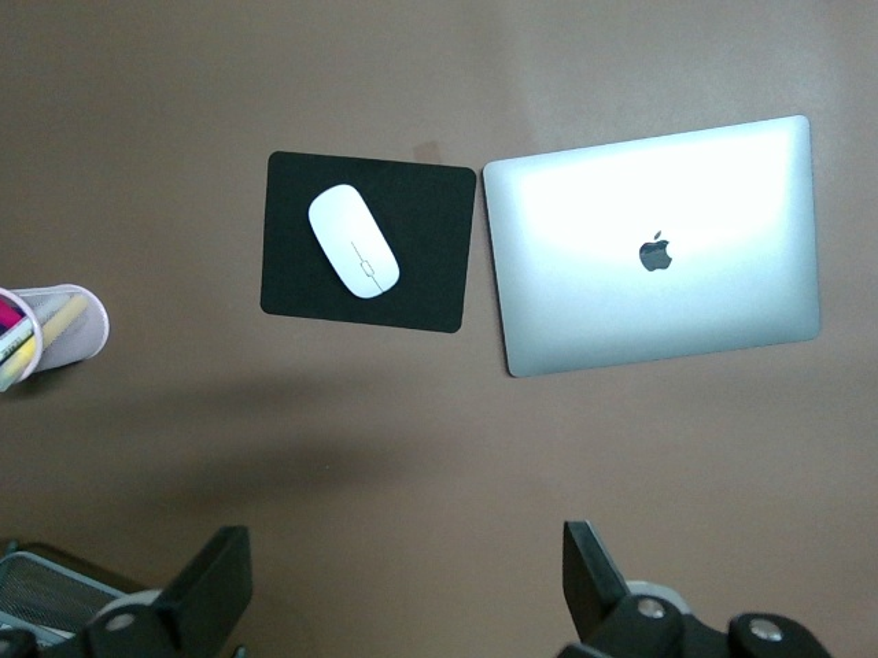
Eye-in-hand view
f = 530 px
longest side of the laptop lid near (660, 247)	30.2 cm.
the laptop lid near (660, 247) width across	20.8 cm.
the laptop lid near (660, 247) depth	50.7 cm.
